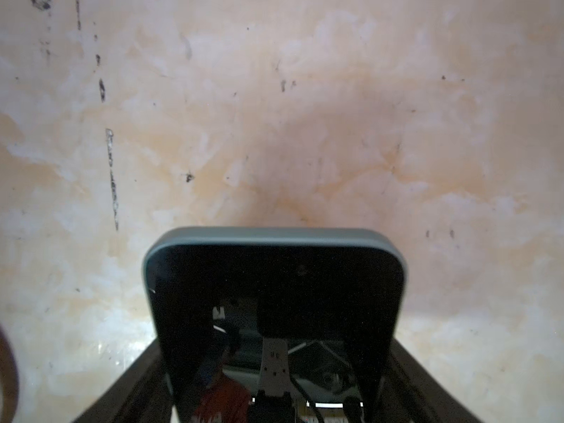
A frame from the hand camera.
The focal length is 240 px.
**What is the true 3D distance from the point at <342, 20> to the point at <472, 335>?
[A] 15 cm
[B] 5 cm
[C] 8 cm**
A

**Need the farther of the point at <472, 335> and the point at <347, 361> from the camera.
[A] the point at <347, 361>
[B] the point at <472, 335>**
B

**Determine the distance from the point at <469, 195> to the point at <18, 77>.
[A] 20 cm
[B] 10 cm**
A

